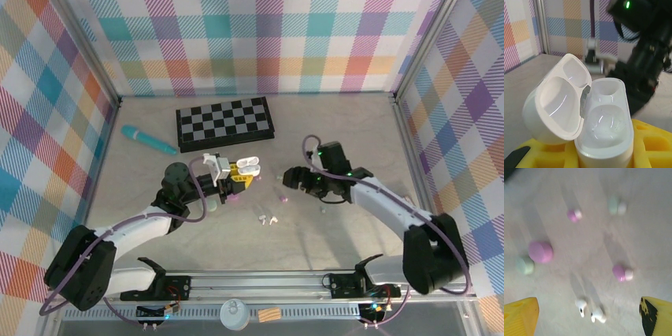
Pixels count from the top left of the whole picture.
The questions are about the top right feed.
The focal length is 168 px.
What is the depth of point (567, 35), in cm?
81.9
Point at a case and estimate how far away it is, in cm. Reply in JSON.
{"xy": [600, 125], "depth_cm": 6.3}
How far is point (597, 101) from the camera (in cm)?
7.7
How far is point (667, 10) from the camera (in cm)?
24.9
